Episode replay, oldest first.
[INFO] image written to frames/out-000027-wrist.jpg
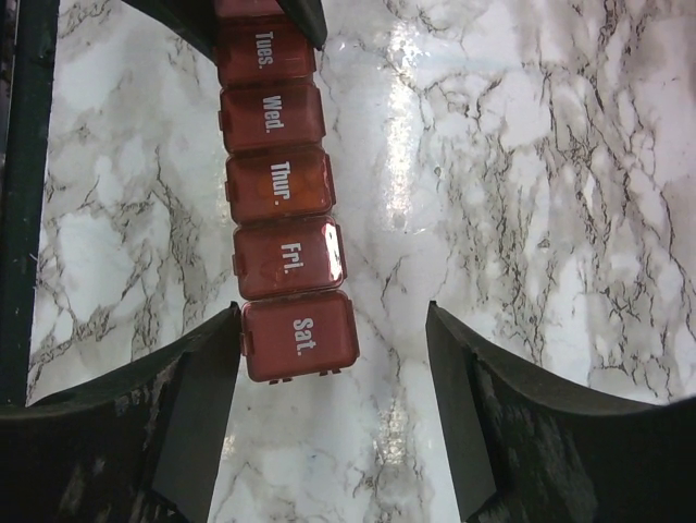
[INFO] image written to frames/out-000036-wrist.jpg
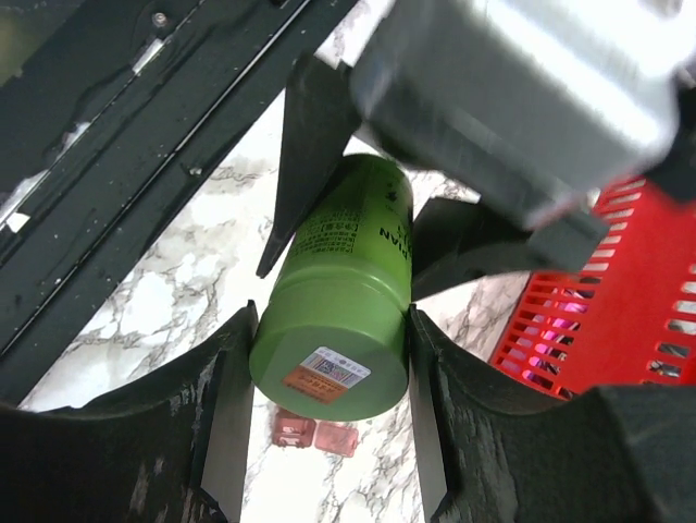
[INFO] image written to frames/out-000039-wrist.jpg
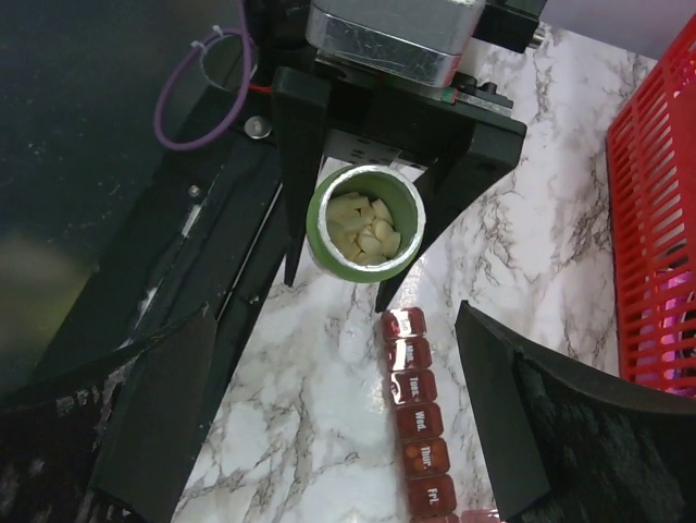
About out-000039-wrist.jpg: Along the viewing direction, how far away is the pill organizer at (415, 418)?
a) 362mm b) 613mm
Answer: a
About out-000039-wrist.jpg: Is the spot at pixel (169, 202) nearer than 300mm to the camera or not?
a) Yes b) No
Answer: b
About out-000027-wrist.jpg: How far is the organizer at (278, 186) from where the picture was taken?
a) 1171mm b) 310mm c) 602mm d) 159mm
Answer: d
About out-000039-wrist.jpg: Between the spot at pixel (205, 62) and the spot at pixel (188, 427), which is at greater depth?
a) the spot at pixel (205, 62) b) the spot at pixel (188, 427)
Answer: a
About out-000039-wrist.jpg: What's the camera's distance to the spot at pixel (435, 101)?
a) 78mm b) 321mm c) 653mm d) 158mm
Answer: d
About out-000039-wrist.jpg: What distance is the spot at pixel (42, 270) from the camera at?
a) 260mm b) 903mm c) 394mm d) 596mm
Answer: c
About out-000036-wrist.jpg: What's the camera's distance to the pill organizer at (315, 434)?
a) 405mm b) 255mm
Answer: a
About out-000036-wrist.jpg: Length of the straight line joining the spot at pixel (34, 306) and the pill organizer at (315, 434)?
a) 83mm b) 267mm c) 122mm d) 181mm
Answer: b
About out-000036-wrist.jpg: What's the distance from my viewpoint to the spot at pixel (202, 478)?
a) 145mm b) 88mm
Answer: b
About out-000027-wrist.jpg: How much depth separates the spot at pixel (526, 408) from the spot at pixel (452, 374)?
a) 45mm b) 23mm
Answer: a
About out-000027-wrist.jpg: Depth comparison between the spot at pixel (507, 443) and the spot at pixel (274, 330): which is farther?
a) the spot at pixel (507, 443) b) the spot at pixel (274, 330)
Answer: b
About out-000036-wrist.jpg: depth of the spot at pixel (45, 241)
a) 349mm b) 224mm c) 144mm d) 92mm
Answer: a
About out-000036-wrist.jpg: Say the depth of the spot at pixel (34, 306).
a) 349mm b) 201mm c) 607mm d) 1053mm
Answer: a
